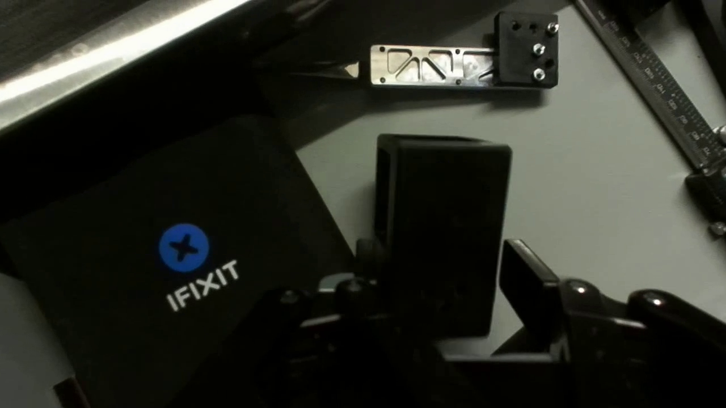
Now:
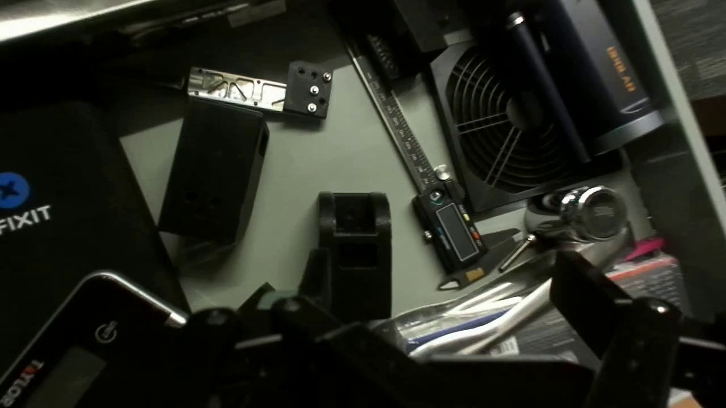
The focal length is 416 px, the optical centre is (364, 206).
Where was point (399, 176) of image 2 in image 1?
[663, 150]
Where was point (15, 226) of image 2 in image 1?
[199, 294]
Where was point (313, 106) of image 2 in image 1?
[540, 73]
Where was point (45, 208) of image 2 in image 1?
[232, 265]
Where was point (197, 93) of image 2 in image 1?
[383, 80]
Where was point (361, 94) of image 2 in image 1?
[590, 43]
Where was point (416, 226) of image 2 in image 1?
[694, 215]
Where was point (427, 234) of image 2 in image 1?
[720, 227]
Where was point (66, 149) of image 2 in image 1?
[243, 184]
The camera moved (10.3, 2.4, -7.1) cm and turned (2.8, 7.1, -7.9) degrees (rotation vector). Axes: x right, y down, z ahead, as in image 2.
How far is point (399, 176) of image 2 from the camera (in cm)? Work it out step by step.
Match in image 1: (663, 150)
Lens distortion: small
With the camera's turn undone = (663, 150) rotated by (-2.8, -7.1, 7.9) degrees = (593, 209)
Disparity in x = 593 - 399 = 194 px
Pixels from centre = 593 - 364 = 229 px
Depth = (focal length * move right - pixels from centre * move ahead) / disparity = (416 * 10.3 - 229 * (-7.1)) / 194 = (4284.8 - (-1625.9)) / 194 = 5910.7 / 194 = 30.5 cm
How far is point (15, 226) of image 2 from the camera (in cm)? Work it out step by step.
Match in image 1: (199, 294)
Lens distortion: small
With the camera's turn undone = (199, 294) rotated by (-2.8, -7.1, 7.9) degrees = (121, 293)
Disparity in x = 121 - 15 = 106 px
Pixels from centre = 121 - 364 = -243 px
Depth = (focal length * move right - pixels from centre * move ahead) / disparity = (416 * 10.3 - (-243) * (-7.1)) / 106 = (4284.8 - 1725.3) / 106 = 2559.5 / 106 = 24.1 cm
